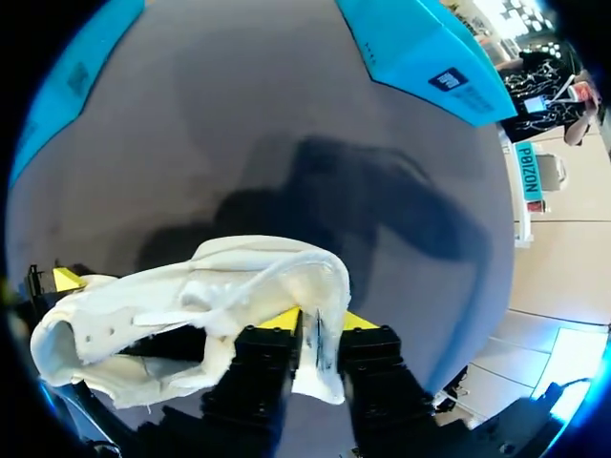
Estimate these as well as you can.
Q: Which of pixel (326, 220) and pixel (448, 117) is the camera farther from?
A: Pixel (448, 117) is the more distant one.
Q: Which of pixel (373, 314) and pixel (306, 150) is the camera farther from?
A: Pixel (373, 314) is the more distant one.
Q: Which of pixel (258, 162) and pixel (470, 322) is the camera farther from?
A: Pixel (470, 322) is the more distant one.
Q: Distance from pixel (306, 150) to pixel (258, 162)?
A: They're about 4.9 cm apart.
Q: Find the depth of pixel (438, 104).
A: Close to 26.6 cm.
